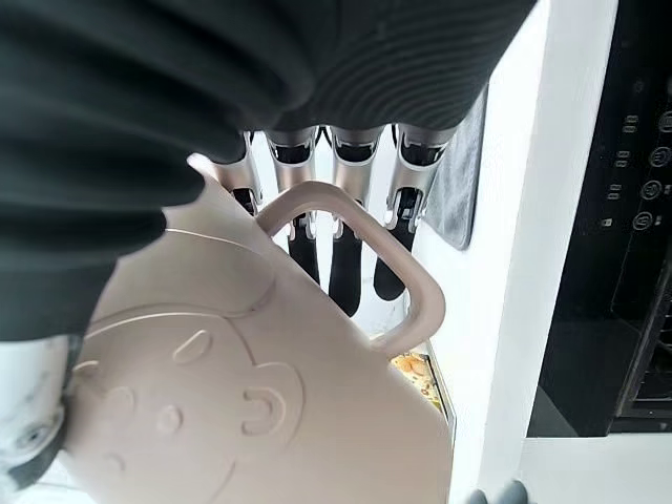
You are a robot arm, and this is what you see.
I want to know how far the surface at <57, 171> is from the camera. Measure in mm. It's roughly 48 millimetres from the lens.
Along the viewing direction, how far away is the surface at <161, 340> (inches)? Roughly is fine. The camera is 3 inches from the surface at <161, 340>.
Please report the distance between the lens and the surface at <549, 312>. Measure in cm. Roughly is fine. Its depth is about 32 centimetres.
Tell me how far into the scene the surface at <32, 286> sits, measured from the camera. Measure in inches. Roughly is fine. About 2 inches.
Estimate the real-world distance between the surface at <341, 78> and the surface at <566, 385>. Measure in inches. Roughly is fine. ~18 inches
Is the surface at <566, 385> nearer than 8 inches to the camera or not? Nope
